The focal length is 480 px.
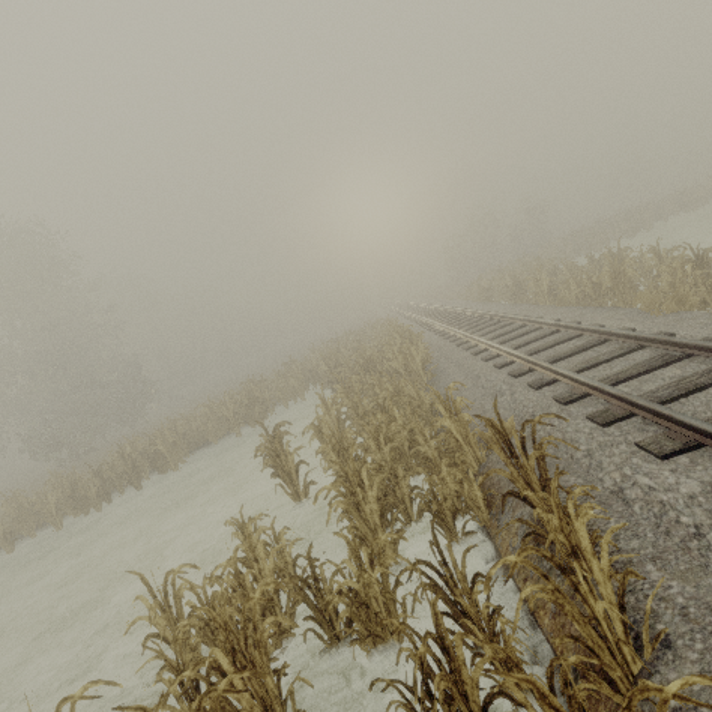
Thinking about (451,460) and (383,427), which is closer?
(451,460)

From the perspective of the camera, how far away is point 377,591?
5.08m

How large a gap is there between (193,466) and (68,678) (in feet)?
38.3

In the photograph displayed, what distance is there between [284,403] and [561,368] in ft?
51.7

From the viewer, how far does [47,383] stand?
30535 mm

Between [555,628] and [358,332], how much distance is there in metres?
26.7

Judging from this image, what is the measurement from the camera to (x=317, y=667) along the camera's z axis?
227 inches

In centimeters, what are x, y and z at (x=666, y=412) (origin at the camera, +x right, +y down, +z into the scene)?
(344, 62, 562)

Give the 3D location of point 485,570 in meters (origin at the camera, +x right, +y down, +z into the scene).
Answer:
(1.56, 2.59, 6.03)

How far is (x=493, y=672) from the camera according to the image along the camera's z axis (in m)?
2.02

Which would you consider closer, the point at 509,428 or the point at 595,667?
the point at 595,667

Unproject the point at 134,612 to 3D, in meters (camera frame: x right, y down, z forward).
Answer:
(-4.17, 4.79, 8.91)

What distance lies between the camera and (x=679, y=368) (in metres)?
7.24

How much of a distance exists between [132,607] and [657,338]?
34.7ft

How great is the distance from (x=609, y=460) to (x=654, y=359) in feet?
9.77

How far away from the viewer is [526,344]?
12387 millimetres

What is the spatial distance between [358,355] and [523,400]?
10223 mm

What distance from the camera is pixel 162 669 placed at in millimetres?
5914

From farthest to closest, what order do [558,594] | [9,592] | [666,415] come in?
1. [9,592]
2. [666,415]
3. [558,594]

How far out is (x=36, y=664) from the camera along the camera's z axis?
27.6ft

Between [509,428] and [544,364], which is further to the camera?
[544,364]

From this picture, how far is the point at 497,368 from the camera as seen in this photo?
1129cm

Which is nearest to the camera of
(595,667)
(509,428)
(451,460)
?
(595,667)
